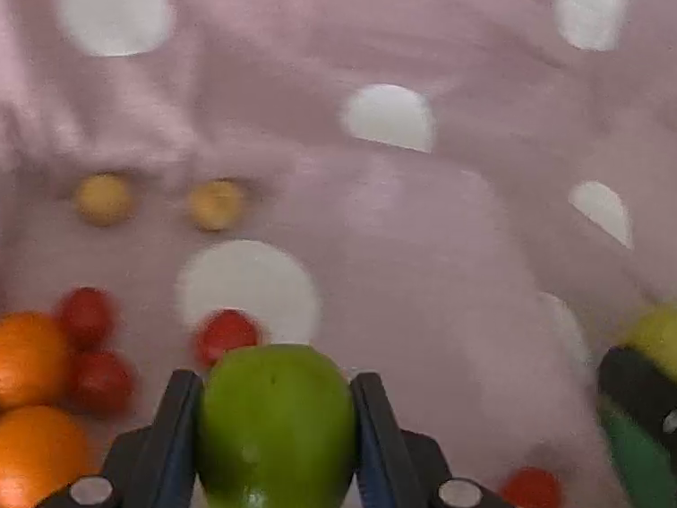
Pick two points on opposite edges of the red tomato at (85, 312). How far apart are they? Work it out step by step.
Physical span ~ 2.6 cm
Edges: (72, 290), (104, 341)
Apparent span = sqrt((104 - 72)**2 + (341 - 290)**2) = 60 px
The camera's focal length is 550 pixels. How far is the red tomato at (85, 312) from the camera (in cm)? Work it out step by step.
Distance from the camera = focal length * physical span / apparent span = 550 * 2.6 / 60 = 23.8 cm
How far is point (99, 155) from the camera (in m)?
0.264
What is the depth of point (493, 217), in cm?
31.4
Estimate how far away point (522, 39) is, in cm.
33.6
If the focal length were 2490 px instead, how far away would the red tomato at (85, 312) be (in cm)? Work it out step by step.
Distance from the camera = focal length * physical span / apparent span = 2490 * 2.6 / 60 = 107.9 cm
